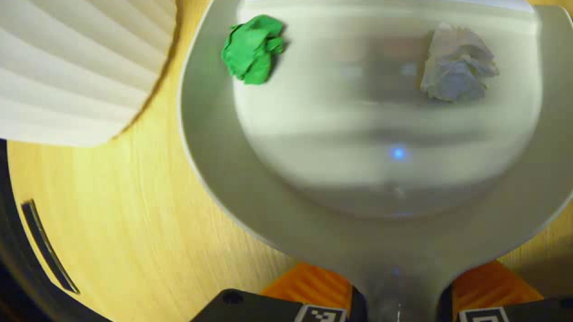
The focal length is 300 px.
What is the distance between the point at 523,99 and the point at 312,114, measured point to point? [meters] Tell me briefly. Around 0.122 meters.
camera to the point at 312,114 distance pls
[meters] Tell me briefly. It's roughly 0.157 meters from the lens.
Tell me how far into the scene the point at 306,187 sits, measured from the camera. [meters] Tell me briefly. I'd estimate 0.154 meters.
Tell me how far into the scene the point at 507,112 sits, measured from the camera. [meters] Tell me briefly. Maybe 0.122 meters.
